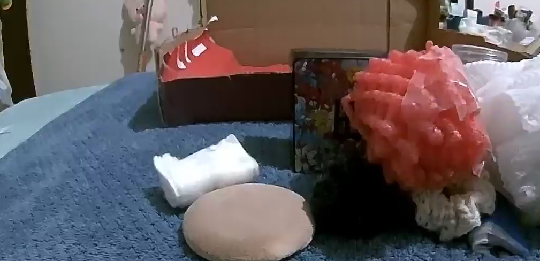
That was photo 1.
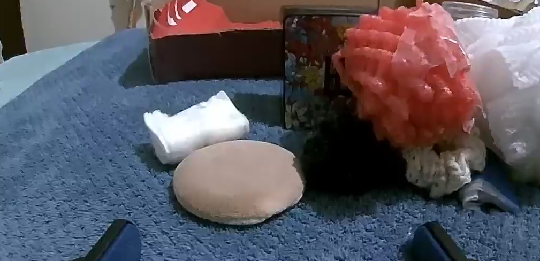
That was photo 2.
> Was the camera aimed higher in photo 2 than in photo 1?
No.
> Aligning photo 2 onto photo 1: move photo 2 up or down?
Down.
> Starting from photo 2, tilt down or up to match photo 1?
Up.
